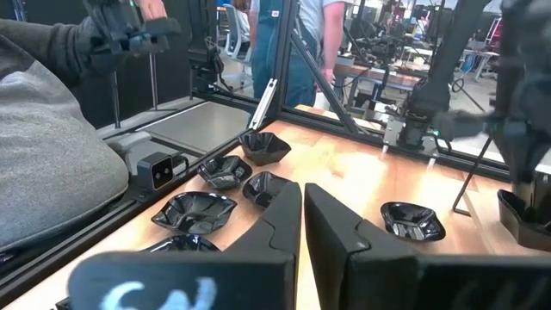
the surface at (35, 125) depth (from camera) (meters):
0.470
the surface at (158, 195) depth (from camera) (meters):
0.414
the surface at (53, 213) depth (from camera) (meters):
0.454
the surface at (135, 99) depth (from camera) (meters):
2.500
